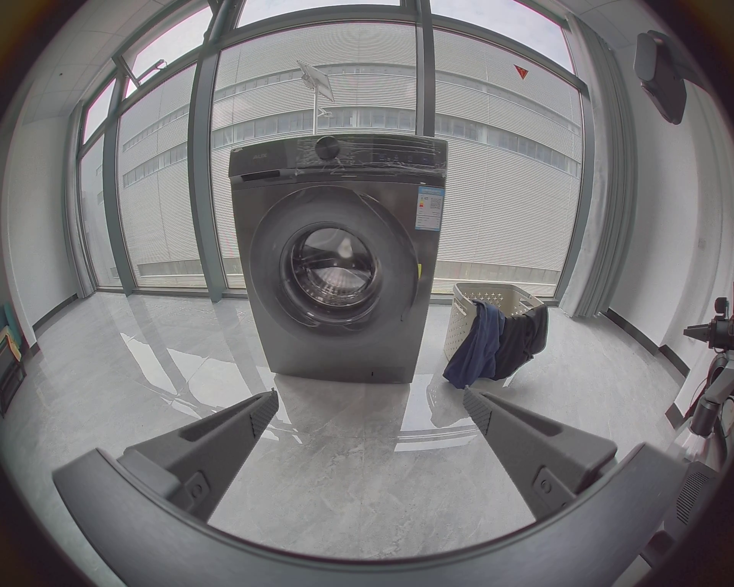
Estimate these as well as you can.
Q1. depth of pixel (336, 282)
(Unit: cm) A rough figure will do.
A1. 58cm.

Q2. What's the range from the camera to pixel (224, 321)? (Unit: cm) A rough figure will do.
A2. 112cm.

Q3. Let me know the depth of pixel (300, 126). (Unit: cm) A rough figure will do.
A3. 96cm.

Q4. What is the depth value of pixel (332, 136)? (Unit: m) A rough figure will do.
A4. 0.40m.

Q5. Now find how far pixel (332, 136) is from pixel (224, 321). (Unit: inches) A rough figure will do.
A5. 49in.

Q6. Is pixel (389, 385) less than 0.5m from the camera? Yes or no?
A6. No.

